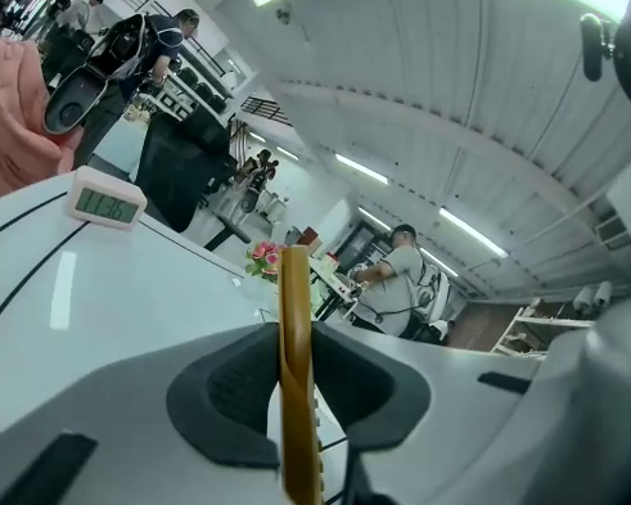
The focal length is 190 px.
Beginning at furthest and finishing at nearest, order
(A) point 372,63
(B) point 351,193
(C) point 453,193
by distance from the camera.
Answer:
(B) point 351,193 > (C) point 453,193 > (A) point 372,63

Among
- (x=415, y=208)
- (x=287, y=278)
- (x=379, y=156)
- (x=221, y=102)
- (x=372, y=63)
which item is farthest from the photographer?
(x=415, y=208)

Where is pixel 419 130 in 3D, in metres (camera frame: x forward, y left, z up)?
(2.161, -1.433, 1.587)

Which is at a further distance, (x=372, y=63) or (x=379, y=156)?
(x=379, y=156)

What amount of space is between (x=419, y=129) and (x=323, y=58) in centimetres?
162.5

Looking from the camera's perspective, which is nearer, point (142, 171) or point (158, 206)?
point (142, 171)

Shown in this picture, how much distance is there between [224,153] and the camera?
3.103 ft

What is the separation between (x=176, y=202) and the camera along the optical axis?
84.6 centimetres

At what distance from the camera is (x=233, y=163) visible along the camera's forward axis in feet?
9.617

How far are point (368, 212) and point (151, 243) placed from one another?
5071 millimetres

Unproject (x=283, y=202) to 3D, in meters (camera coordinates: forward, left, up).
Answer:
(5.001, 0.852, 1.343)

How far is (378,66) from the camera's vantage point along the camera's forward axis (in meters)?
1.617

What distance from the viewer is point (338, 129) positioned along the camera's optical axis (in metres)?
3.425

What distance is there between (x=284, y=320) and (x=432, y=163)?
3.367 meters

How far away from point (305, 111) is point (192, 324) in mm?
4496

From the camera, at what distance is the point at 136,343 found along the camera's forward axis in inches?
6.50

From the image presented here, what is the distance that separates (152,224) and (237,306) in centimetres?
27.9

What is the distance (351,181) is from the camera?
16.166ft

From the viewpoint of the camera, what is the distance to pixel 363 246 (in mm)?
5192

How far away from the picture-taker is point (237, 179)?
322.4 centimetres

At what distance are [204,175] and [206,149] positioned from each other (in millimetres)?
146

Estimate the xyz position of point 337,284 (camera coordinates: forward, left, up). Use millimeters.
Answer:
(1900, -215, -316)

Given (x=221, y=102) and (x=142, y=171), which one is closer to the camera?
(x=142, y=171)
